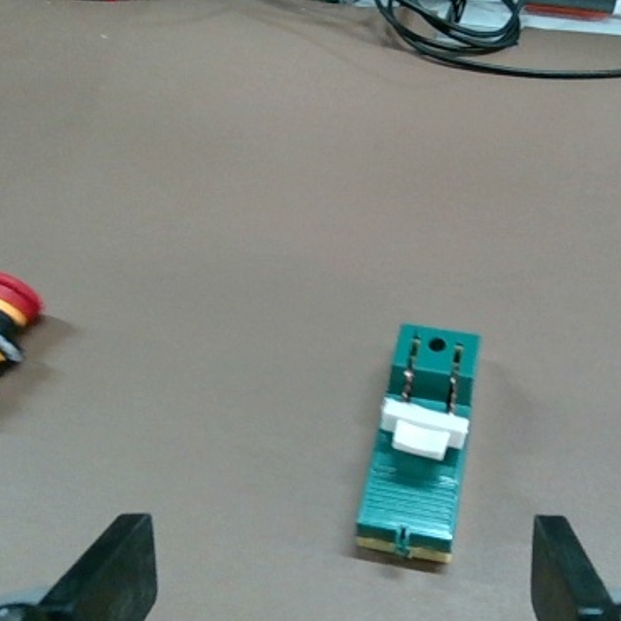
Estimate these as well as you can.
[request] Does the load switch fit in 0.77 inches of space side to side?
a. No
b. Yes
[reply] a. No
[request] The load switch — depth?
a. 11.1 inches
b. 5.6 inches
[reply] a. 11.1 inches
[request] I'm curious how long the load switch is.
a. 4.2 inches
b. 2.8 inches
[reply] a. 4.2 inches
